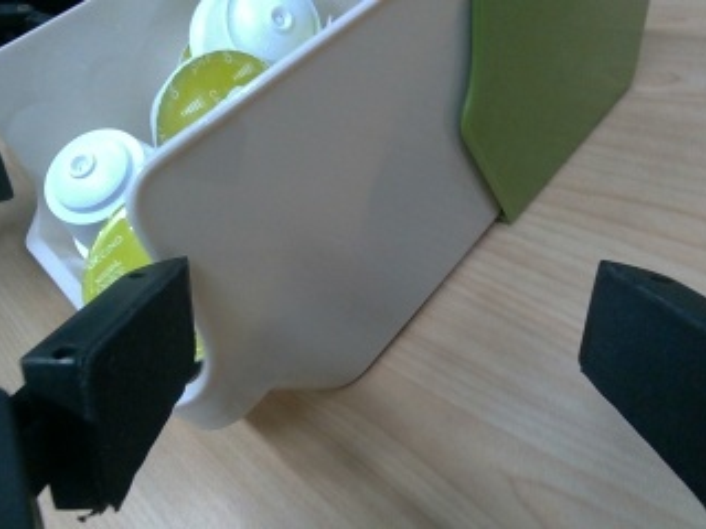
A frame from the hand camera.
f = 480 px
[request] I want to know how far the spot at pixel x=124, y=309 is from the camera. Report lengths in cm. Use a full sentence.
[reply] Along the camera's viewing axis, the spot at pixel x=124, y=309 is 7 cm out.
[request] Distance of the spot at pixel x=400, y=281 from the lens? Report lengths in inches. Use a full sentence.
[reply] In this image, the depth of the spot at pixel x=400, y=281 is roughly 7 in.
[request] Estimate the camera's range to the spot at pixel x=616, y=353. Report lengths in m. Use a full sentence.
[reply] From the lens, the spot at pixel x=616, y=353 is about 0.08 m away.
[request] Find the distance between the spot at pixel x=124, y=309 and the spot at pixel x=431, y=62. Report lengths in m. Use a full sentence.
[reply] A straight line from the spot at pixel x=124, y=309 to the spot at pixel x=431, y=62 would be 0.10 m long.
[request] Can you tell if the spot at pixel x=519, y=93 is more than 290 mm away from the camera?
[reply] nope
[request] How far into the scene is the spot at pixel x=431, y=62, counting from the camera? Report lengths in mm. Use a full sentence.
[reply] Seen from the camera, the spot at pixel x=431, y=62 lies at a depth of 131 mm.
